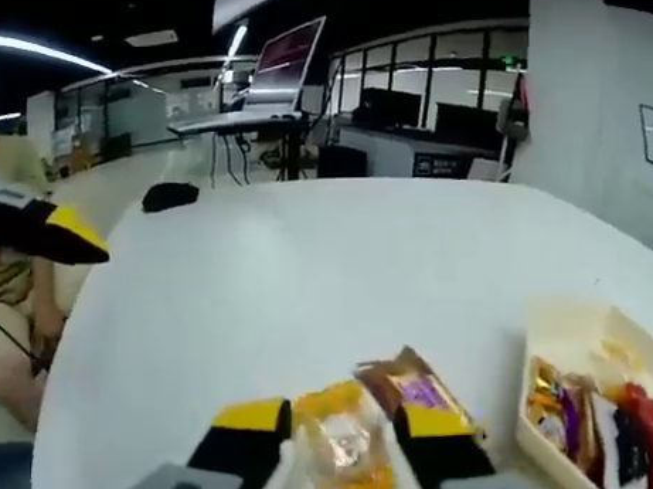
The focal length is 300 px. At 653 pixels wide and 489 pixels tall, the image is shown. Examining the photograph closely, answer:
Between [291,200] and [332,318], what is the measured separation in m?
0.287

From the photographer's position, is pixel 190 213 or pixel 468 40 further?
pixel 468 40

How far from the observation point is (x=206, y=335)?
0.190m

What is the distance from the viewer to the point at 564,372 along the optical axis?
149 mm

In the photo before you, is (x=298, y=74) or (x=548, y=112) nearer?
(x=298, y=74)

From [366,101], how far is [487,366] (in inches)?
117.60

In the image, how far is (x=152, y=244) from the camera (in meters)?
0.308

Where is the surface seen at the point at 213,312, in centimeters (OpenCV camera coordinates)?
(-8.8, 5.1, 21.3)

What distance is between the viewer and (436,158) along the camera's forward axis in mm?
2022

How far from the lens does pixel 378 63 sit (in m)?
4.275

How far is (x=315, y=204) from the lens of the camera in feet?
1.494

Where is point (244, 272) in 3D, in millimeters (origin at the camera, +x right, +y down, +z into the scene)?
(-76, 26, 267)

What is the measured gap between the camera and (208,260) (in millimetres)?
285

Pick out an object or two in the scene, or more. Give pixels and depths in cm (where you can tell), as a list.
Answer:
- container (553, 444)
- yellow snack packet (346, 457): 10.6 cm
- brown snack packet (418, 386): 13.9 cm

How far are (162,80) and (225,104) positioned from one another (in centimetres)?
148.7

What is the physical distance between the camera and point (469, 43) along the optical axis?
2.729m

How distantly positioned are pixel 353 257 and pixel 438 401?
19.4 cm
